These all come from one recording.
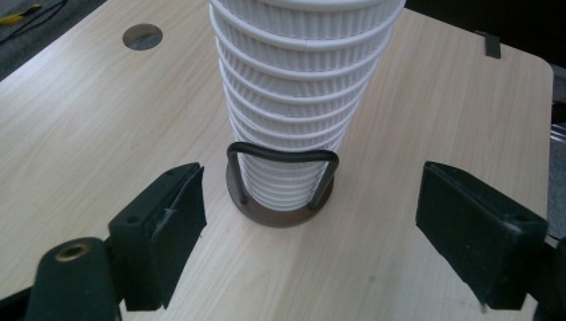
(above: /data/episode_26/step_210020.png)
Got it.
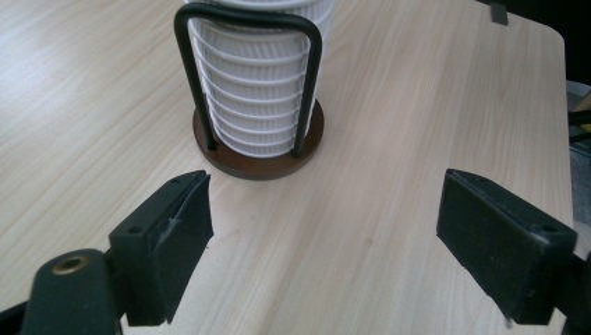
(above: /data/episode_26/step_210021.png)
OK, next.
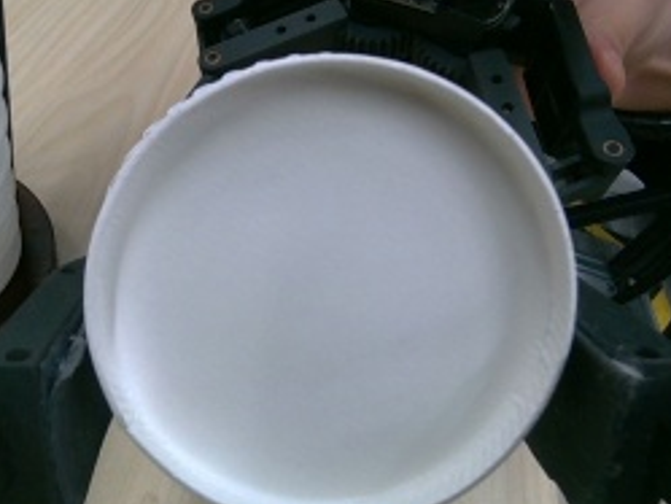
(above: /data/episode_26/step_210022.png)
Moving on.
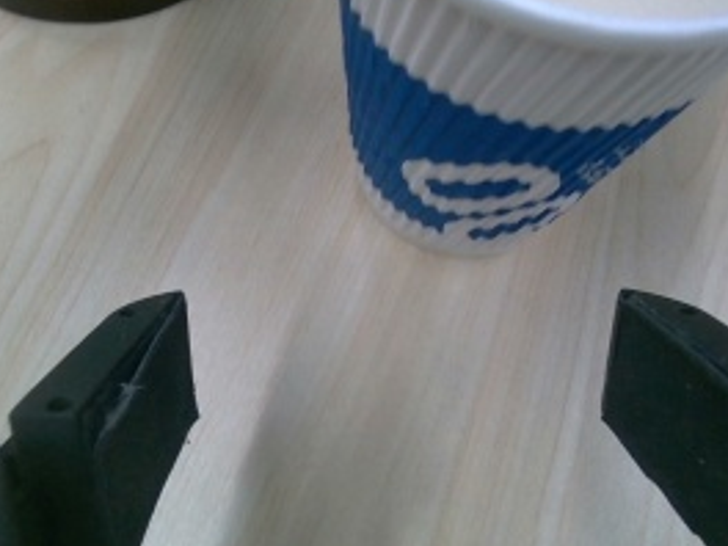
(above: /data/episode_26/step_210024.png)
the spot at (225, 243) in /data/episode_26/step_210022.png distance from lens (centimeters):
7.3
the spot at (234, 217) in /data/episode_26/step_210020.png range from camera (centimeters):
27.8
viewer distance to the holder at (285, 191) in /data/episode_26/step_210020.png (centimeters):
22.7
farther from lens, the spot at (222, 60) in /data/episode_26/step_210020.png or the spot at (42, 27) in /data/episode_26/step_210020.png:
spot at (42, 27) in /data/episode_26/step_210020.png
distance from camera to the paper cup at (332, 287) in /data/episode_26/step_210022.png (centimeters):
7.5
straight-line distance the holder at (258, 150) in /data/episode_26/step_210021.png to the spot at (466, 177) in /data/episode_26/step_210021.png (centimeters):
16.1
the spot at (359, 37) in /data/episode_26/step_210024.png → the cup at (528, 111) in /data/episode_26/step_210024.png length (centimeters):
3.2
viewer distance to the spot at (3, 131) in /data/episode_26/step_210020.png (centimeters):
29.8
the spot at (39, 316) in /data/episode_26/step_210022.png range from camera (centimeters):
7.4
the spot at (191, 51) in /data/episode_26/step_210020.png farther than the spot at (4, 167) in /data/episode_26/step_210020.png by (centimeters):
8.6
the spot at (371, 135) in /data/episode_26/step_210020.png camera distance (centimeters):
33.1
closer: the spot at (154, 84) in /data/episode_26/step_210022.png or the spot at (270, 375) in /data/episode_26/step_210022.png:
spot at (270, 375) in /data/episode_26/step_210022.png
